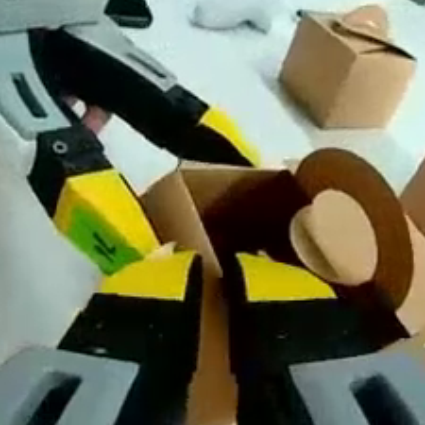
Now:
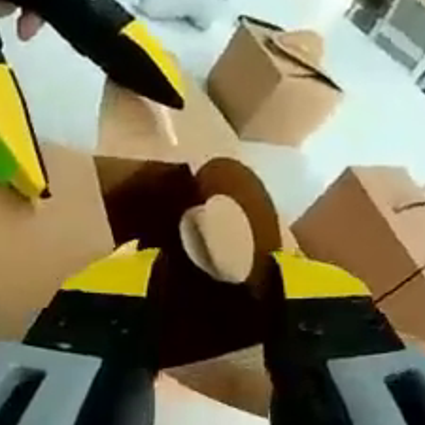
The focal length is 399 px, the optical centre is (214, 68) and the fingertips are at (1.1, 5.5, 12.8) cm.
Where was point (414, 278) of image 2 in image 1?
out of view
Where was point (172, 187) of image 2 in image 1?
[273, 194]
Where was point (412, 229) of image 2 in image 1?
out of view
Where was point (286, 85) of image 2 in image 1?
[360, 64]
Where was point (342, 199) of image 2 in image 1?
out of view
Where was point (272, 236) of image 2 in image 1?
[395, 217]
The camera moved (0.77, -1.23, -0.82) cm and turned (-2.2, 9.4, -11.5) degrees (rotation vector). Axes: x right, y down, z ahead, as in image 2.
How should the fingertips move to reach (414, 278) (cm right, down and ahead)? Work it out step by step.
In image 1: out of view, so can't triangulate
Depth ~ 21.0 cm
Right of the camera ~ 13.1 cm
Down from the camera ~ 13.7 cm
From the fingertips = (right, down, depth) - fingertips = (13.1, 13.7, 21.0) - (1.1, 5.5, 12.8) = (12.0, 8.2, 8.2) cm
Is that point where the fingertips would close? no
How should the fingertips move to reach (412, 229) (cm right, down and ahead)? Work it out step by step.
In image 1: out of view, so can't triangulate
Depth ~ 24.1 cm
Right of the camera ~ 14.1 cm
Down from the camera ~ 11.4 cm
From the fingertips = (right, down, depth) - fingertips = (14.1, 11.4, 24.1) - (1.1, 5.5, 12.8) = (13.0, 5.9, 11.3) cm
Is that point where the fingertips would close? no
